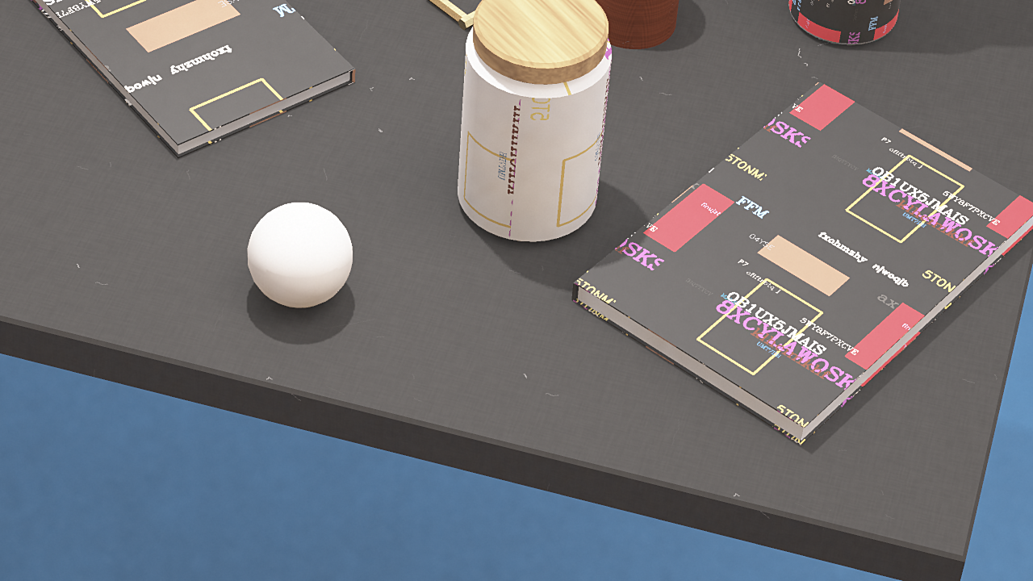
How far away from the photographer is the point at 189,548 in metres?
2.60

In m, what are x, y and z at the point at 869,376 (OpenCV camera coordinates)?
(0.188, 0.046, 1.569)

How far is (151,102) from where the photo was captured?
1.68 meters

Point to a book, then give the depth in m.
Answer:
(806, 260), 1.610 m

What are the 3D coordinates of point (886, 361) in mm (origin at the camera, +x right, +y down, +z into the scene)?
(199, 38, 1578)

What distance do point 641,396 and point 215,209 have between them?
0.874ft

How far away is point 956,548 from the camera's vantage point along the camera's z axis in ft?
4.89

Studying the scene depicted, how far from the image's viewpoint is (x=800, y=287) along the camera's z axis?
62.79 inches

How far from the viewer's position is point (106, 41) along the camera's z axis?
5.611 ft

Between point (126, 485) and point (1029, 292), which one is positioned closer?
point (126, 485)

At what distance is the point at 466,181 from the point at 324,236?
105mm

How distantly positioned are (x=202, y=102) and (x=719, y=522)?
39.8 cm

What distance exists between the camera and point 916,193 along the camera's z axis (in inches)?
65.09

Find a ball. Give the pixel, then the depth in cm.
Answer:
[299, 255], 154.3 cm

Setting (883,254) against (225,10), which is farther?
(225,10)

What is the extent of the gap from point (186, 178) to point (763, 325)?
0.34 m

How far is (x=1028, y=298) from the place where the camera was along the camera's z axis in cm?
288.0

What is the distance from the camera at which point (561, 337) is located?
1.58 metres

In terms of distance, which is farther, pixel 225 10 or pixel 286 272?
pixel 225 10
